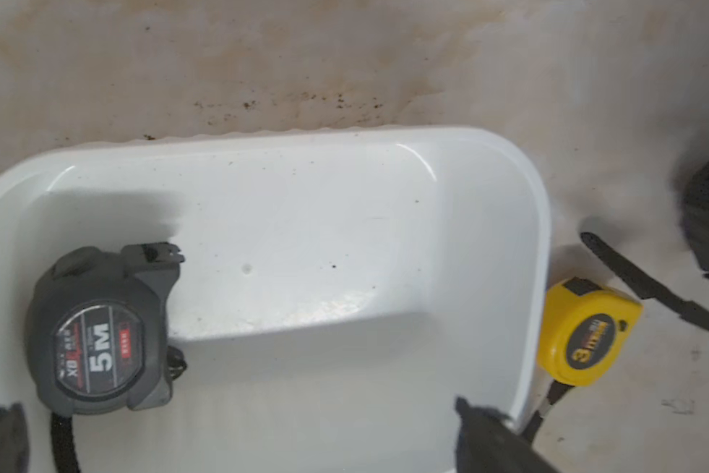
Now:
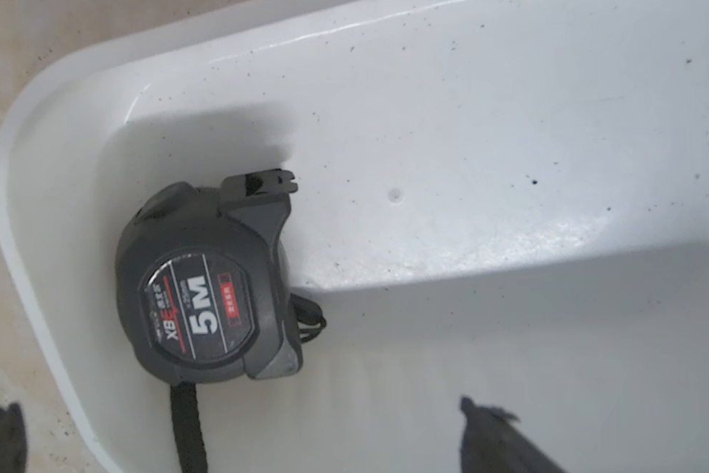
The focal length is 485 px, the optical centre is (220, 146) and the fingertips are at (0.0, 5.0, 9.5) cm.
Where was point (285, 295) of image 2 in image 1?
[165, 342]
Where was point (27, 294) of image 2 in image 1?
out of view
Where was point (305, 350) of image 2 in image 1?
[174, 385]
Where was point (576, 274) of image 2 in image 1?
[354, 330]
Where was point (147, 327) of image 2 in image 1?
[53, 366]
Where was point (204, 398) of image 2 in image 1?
[78, 431]
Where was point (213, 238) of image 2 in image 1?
[120, 294]
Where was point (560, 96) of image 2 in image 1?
[351, 213]
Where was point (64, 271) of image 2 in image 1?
out of view
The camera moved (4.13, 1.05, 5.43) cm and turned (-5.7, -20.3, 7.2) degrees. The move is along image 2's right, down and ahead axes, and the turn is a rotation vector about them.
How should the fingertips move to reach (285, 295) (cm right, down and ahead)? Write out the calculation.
In image 1: (165, 342)
Lens distortion: small
With the camera's turn undone = (165, 342) rotated by (5.7, 20.3, -7.2) degrees = (360, 287)
Parallax in x = 360 - 285 = 75 px
Pixels from centre = 360 - 220 = 140 px
Depth = (focal length × move right - pixels from centre × move ahead) / parallax = (485 × 4.13 - 140 × 5.43) / 75 = (2003.05 - 760.2) / 75 = 1242.85 / 75 = 16.6 cm
Right of the camera ≈ 2.2 cm
Down from the camera ≈ 4.7 cm
From the fingertips = (right, down, depth) - fingertips = (2.2, 4.7, 16.6) - (0.0, 5.0, 9.5) = (2.2, -0.3, 7.1) cm
Between the fingers? no
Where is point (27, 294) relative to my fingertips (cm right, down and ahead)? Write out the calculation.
In image 1: out of view, so can't triangulate
Depth ≈ 15.3 cm
Right of the camera ≈ -6.1 cm
Down from the camera ≈ 4.4 cm
From the fingertips = (right, down, depth) - fingertips = (-6.1, 4.4, 15.3) - (0.0, 5.0, 9.5) = (-6.1, -0.6, 5.8) cm
Between the fingers? no
